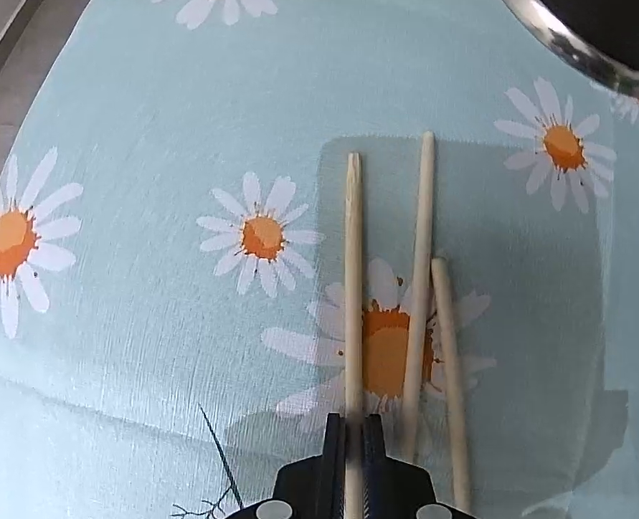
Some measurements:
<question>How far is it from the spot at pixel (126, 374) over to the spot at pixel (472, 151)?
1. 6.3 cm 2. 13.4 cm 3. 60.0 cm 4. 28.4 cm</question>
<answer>2</answer>
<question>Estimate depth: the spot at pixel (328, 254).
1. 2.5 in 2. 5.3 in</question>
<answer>2</answer>
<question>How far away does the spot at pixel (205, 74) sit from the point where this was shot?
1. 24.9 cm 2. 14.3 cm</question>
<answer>2</answer>
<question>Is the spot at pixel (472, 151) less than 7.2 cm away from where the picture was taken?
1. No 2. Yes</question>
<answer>1</answer>
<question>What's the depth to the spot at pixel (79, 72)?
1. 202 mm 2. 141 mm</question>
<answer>2</answer>
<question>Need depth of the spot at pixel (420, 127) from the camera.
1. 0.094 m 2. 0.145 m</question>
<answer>2</answer>
